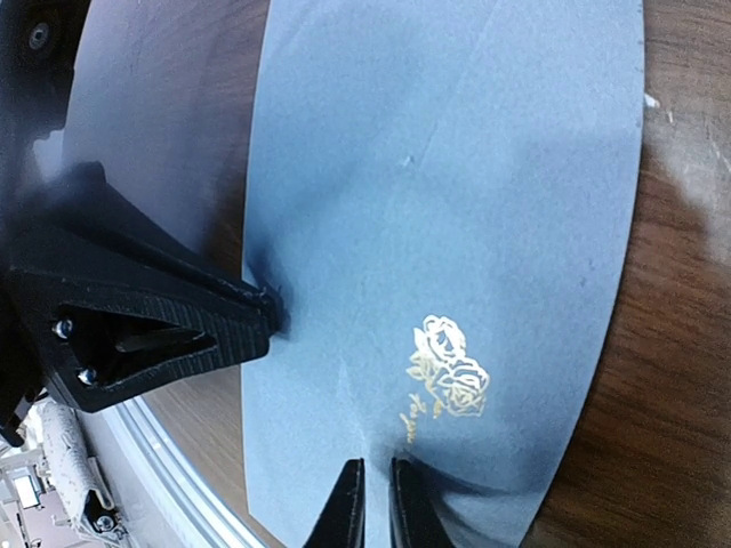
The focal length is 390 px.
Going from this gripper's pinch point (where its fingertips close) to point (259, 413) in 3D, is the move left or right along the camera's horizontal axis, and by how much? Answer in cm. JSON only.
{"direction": "left", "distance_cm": 4.3}

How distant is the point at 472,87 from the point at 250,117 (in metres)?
0.079

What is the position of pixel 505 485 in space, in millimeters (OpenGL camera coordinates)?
(31, -50, -77)

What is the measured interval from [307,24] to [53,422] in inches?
32.40

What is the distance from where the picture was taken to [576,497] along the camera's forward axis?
6.7cm

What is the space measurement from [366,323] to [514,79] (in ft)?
0.220

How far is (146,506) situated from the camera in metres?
0.311

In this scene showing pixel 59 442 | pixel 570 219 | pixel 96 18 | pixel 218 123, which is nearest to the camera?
pixel 570 219

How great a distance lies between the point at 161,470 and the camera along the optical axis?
0.241 meters

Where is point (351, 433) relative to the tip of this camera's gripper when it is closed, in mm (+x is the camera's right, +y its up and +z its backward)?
(-7, 8, -13)

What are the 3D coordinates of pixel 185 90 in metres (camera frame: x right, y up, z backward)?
(-0.085, 0.083, -0.150)

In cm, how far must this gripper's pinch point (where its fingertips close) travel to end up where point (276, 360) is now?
5.2

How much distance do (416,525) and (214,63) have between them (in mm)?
168

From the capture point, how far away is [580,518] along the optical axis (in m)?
0.066

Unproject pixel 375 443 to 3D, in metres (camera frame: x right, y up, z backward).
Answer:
(0.001, -0.048, -0.100)

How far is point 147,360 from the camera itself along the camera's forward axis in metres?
0.108

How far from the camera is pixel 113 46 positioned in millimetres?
242

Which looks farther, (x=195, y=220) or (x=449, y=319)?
(x=195, y=220)

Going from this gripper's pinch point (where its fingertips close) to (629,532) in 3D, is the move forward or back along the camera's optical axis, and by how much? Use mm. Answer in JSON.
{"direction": "back", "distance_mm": 34}

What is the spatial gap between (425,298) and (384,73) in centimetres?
5.5

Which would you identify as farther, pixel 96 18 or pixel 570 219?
pixel 96 18

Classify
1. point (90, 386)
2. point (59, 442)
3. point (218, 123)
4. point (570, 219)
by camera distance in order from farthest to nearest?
1. point (59, 442)
2. point (218, 123)
3. point (90, 386)
4. point (570, 219)

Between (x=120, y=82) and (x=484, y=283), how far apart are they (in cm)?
29.0

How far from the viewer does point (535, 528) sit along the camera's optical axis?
0.240 feet

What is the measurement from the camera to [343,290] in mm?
101

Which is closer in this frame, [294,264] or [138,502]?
[294,264]

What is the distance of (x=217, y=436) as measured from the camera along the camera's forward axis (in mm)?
164
